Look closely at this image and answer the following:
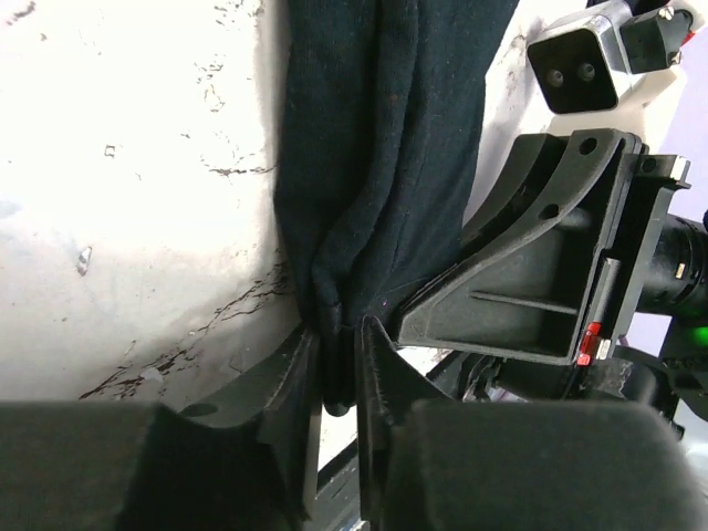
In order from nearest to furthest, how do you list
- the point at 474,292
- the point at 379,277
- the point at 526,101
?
1. the point at 379,277
2. the point at 474,292
3. the point at 526,101

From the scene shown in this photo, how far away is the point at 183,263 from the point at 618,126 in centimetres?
21.0

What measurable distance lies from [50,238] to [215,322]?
4.7 cm

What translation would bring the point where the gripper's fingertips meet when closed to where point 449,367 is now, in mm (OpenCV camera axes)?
(77, 55, 181)

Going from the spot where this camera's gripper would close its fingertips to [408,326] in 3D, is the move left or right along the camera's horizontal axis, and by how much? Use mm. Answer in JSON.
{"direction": "right", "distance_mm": 27}

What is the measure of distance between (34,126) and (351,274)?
82 millimetres

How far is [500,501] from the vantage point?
30 millimetres

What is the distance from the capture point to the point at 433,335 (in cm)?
17.8

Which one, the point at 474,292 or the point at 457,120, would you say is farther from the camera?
the point at 474,292

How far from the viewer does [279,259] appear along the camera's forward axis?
126mm

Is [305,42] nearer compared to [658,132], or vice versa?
[305,42]

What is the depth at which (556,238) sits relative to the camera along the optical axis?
7.17 inches

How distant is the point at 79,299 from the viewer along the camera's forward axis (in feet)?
0.27

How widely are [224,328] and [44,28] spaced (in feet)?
0.25

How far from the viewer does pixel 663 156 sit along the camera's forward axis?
0.17 meters

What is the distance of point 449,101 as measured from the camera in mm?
136

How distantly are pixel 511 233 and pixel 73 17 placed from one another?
15.7 cm

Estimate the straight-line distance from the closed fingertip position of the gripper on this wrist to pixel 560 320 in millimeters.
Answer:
100

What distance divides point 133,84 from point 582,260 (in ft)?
0.56

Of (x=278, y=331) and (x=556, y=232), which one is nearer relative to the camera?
(x=278, y=331)

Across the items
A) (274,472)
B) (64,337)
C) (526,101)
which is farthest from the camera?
(526,101)

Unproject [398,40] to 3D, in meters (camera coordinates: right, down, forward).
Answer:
(0.009, -0.053, 0.099)

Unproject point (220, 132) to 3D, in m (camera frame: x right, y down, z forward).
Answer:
(-0.030, -0.031, 0.095)

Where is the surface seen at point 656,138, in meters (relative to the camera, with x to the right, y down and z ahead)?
(0.142, -0.063, 0.204)

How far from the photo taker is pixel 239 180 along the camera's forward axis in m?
0.10

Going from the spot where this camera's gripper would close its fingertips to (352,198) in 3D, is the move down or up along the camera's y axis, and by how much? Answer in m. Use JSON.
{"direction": "up", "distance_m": 0.038}

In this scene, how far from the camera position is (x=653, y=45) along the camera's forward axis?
0.18 metres
